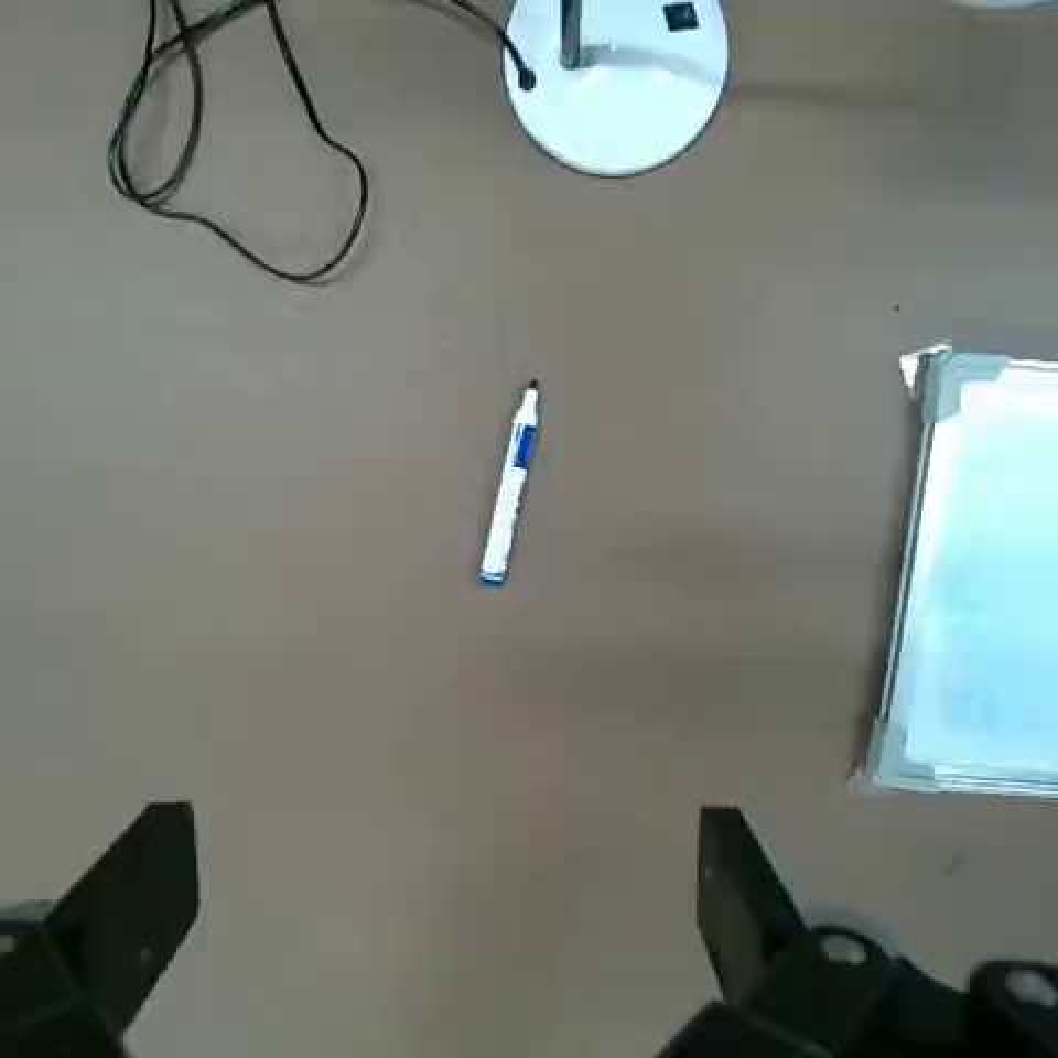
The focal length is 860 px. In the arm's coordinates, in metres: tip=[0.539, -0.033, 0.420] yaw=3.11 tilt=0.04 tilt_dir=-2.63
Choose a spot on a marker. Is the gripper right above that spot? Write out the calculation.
Marker: at (525, 419)
Where the gripper would land: (474, 551)
Error right in the picture: about 0.033 m
Error up in the picture: about 0.085 m
Picture right, in the arm's axes = (cos(yaw), sin(yaw)) = (cos(3.11), sin(3.11)) = (-1.000, 0.032)
Picture up, in the arm's axes = (-sin(yaw), cos(yaw)) = (-0.032, -1.000)
Move = error right * picture right + error up * picture up = 0.033 * (-1.000, 0.032) + 0.085 * (-0.032, -1.000) = (-0.036, -0.084) m
Target = tip + move = (0.539, -0.033) + (-0.036, -0.084) = (0.503, -0.117) m
Length of the move = sqrt((-0.036)^2 + (-0.084)^2) = 0.091 m
Lined up (within 0.02 m)? 0.091 >= 0.02, so no
